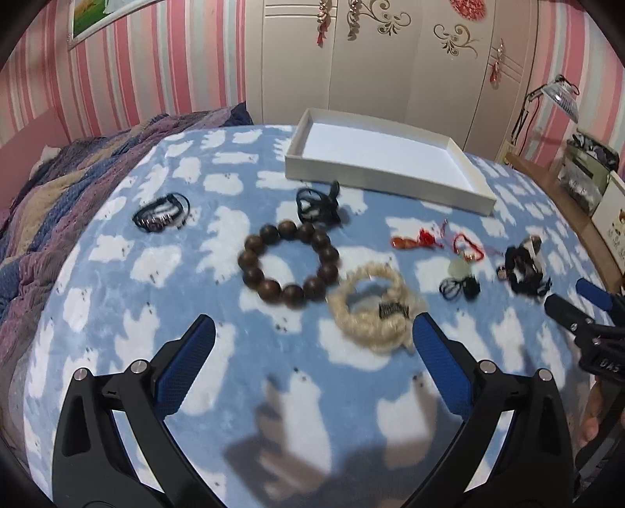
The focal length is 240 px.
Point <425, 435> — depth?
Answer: roughly 130 mm
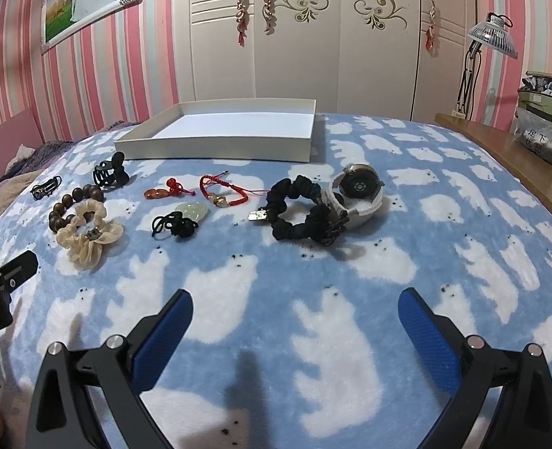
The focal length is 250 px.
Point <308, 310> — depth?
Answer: roughly 160 mm
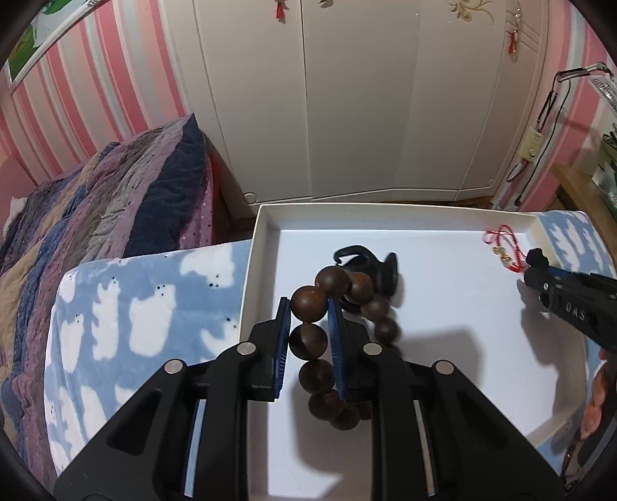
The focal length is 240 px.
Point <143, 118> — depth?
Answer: roughly 1109 mm
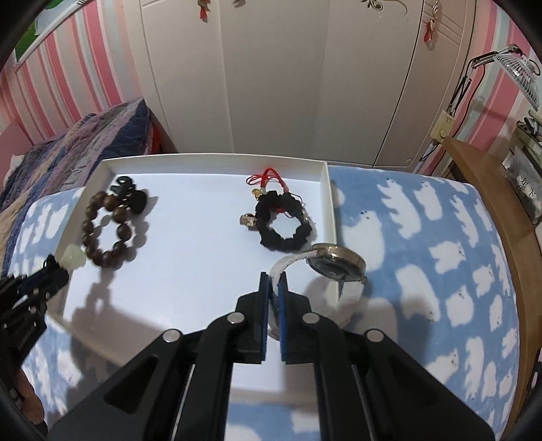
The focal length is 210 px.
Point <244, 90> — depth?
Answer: roughly 766 mm
